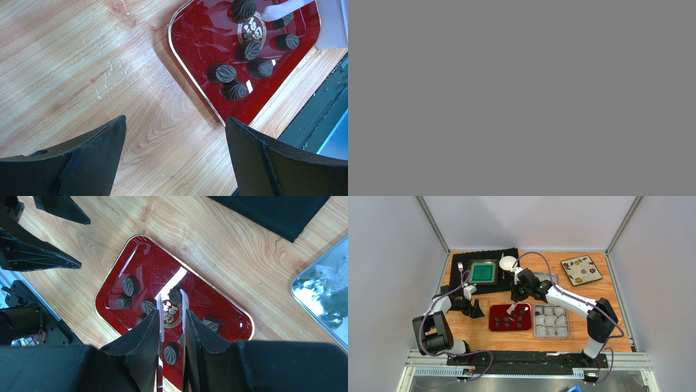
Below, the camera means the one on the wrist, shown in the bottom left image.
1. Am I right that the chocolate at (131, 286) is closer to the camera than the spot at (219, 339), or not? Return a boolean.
false
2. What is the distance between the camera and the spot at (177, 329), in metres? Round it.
Roughly 0.29 metres.
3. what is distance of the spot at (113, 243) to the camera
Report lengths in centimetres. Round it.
Close to 32 centimetres.
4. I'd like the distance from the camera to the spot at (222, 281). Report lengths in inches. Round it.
Maybe 10 inches.
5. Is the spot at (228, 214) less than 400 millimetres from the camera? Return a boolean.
true
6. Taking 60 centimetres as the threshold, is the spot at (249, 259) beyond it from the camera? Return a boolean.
false
